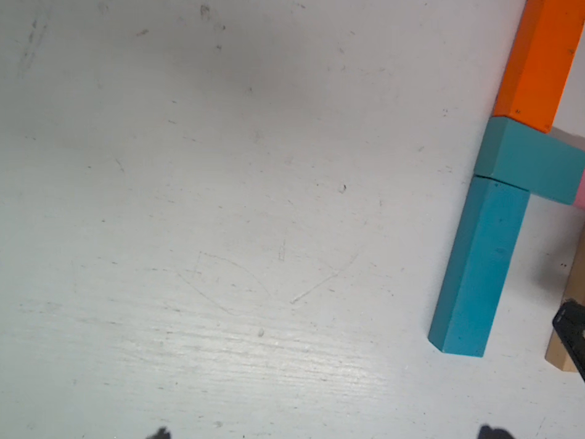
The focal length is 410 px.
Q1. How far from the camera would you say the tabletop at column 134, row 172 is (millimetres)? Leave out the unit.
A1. 177

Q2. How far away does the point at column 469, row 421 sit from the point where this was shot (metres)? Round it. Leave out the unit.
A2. 0.24

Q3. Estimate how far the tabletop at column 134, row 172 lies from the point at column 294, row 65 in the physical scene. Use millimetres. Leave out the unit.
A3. 80

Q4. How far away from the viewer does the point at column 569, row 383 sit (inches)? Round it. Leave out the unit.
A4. 10

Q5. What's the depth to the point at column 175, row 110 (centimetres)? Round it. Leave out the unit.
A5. 18

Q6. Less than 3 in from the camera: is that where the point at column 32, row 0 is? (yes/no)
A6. no

